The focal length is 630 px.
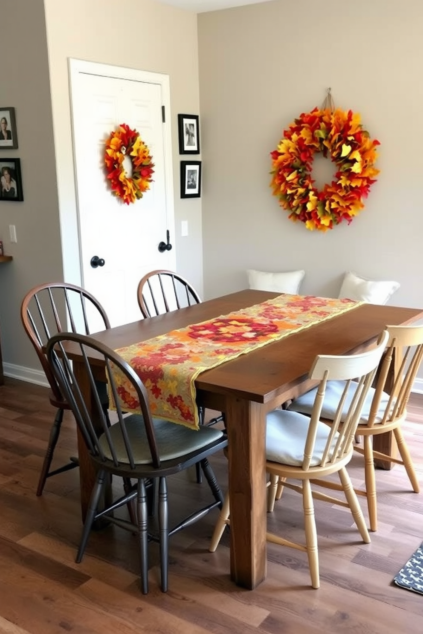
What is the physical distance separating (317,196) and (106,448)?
2.66 meters

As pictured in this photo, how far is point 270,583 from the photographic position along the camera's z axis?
7.41ft

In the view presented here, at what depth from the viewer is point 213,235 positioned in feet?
16.4

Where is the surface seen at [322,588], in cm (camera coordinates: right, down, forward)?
(39, 96, 223)

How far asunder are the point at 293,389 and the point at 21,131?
9.07ft

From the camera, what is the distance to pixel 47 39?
371 centimetres

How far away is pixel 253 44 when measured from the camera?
4.50 m

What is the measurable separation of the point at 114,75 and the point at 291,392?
111 inches

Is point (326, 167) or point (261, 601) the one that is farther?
point (326, 167)

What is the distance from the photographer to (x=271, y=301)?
333 cm

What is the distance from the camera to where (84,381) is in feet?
8.19

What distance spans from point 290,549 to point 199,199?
3.15 metres

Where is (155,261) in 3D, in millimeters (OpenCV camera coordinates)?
(-411, -411, 4668)

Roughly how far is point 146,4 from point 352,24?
138cm

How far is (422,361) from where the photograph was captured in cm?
415

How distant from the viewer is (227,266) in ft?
16.4

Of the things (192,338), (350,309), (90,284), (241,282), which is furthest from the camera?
(241,282)

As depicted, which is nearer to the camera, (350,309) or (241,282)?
(350,309)

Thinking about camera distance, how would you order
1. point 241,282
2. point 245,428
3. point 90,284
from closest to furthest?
1. point 245,428
2. point 90,284
3. point 241,282

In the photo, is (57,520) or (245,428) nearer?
(245,428)

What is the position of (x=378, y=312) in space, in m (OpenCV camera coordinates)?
(0.81, -0.02, 3.05)

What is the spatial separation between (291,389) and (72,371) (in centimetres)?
81

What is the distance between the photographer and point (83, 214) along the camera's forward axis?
13.3 feet
